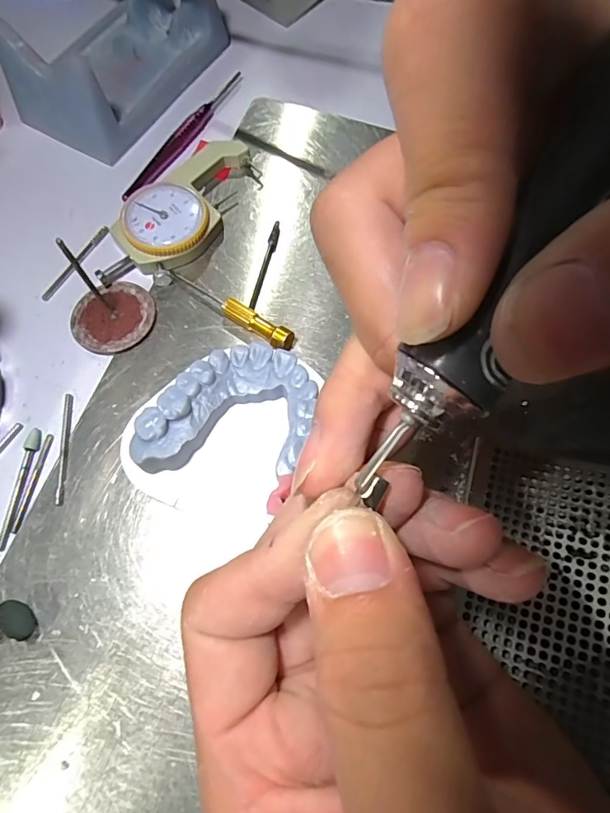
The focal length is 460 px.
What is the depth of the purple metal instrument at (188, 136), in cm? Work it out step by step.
Edge pixels: (241, 74), (124, 201)
Physical size across the view ≈ 8.6 cm
Size in pixels = √((241 − 124)² + (201 − 74)²) = 173 px
Depth = focal length × physical size / size in pixels = 460 × 8.6 / 173 = 22.9 cm
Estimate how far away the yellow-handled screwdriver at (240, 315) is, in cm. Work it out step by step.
Edge pixels: (170, 274), (295, 343)
Physical size across the view ≈ 6.0 cm
Size in pixels = √((295 − 170)² + (343 − 274)²) = 143 px
Depth = focal length × physical size / size in pixels = 460 × 6.0 / 143 = 19.3 cm
